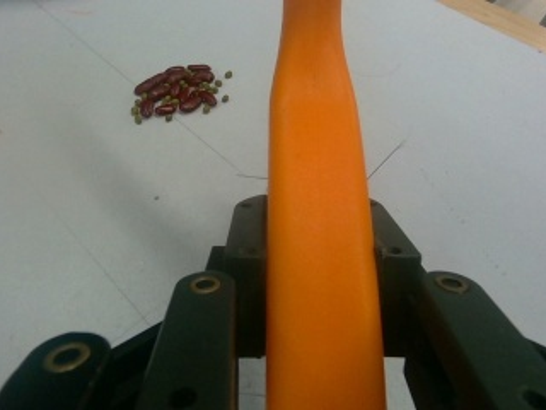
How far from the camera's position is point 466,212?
8.75 inches

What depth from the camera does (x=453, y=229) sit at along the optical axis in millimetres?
214

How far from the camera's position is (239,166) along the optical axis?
0.745ft

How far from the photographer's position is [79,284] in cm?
17.7

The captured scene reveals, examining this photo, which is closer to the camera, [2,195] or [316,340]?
[316,340]

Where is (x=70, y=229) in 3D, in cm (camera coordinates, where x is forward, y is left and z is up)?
(19.2, 10.5, -1.3)

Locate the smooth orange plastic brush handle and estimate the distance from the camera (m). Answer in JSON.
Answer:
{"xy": [321, 222], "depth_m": 0.082}

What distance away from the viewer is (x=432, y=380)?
0.065 metres

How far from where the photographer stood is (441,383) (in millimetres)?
62

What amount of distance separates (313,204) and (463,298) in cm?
3.5

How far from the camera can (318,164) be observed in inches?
3.48

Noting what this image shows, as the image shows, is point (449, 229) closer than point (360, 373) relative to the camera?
No

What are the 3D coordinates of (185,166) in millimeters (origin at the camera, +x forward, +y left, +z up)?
(223, 53, 23)

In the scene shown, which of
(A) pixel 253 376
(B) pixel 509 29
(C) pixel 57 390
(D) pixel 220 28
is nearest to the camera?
(C) pixel 57 390

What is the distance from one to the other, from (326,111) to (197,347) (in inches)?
2.57

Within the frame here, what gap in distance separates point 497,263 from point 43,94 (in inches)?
11.80

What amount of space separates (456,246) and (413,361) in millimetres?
154

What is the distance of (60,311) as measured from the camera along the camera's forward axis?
16.9 centimetres
